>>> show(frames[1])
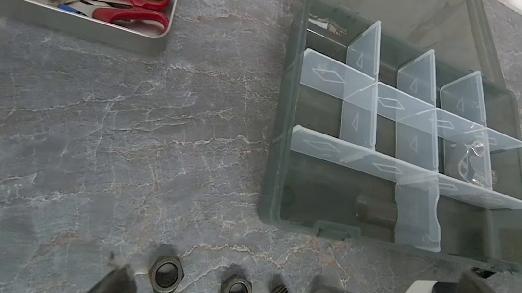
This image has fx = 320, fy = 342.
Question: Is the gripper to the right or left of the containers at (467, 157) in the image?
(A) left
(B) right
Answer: A

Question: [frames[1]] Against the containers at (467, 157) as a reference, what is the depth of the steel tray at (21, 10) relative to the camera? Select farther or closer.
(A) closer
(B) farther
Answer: A

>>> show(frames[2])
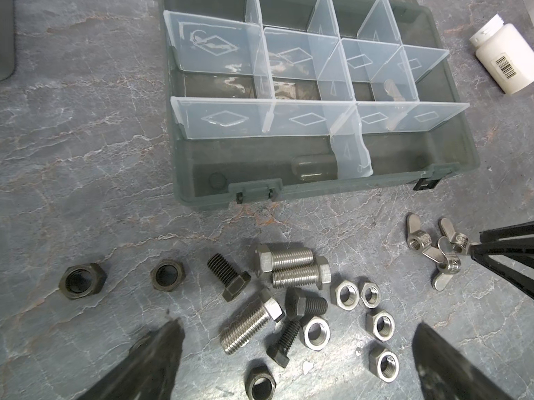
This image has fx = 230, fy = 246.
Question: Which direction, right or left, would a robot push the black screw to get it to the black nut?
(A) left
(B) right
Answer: A

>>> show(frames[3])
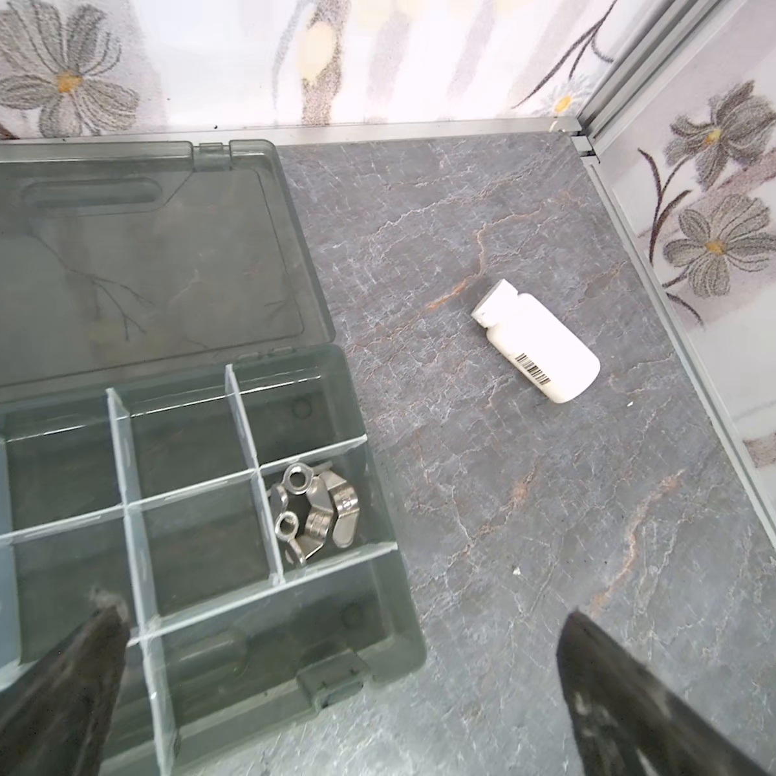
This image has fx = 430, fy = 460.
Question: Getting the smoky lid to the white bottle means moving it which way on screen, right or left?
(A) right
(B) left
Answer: A

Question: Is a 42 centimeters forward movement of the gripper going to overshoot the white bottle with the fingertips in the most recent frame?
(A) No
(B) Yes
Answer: B

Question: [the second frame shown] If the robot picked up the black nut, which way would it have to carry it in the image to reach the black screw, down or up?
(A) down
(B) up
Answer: A

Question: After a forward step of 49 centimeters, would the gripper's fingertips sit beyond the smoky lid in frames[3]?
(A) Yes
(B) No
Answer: A

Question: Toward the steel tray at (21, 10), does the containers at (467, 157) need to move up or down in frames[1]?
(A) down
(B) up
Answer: B

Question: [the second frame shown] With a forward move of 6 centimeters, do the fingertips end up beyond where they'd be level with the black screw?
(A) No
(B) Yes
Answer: B

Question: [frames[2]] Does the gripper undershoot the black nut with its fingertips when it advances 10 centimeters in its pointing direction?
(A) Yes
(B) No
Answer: B

